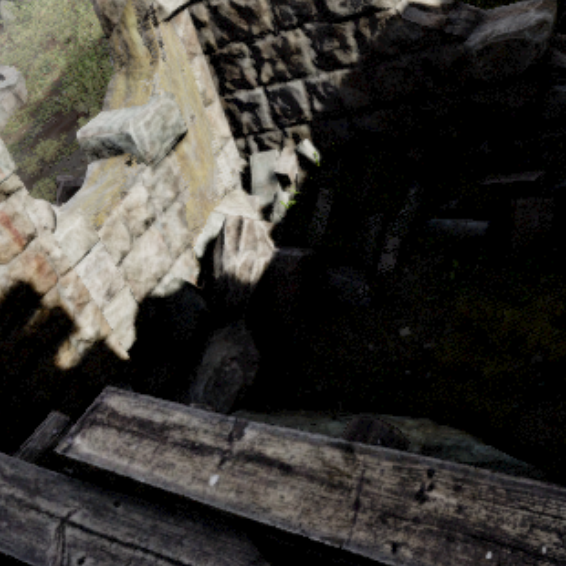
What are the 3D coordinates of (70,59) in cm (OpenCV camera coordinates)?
(-543, -549, 1521)

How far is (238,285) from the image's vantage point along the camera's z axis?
5875 mm

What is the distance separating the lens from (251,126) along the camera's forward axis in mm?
7076

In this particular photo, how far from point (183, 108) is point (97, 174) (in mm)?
1175

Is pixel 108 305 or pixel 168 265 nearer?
pixel 108 305

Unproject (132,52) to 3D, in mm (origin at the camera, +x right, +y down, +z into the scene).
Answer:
(-1575, -2297, 6255)

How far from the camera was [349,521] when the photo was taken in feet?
5.45

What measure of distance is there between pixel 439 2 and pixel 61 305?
466cm

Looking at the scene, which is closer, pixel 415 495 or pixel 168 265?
pixel 415 495

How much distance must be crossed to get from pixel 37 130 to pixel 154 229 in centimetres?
918

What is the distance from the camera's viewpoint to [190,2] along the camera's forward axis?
6.45 meters

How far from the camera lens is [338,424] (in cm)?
427

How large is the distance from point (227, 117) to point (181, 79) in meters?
0.90

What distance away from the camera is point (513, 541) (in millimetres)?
1517

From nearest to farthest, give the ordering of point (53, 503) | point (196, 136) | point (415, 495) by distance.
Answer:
point (415, 495) → point (53, 503) → point (196, 136)

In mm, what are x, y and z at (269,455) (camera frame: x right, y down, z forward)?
(-52, 594, 1934)

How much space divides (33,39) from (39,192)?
11.3 meters

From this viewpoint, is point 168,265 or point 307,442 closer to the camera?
point 307,442

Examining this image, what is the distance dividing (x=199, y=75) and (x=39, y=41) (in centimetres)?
1493

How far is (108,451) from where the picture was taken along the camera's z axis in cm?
211

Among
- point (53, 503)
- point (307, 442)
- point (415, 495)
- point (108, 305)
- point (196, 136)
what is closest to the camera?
point (415, 495)

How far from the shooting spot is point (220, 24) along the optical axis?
21.3 feet

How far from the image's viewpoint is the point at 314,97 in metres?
6.64
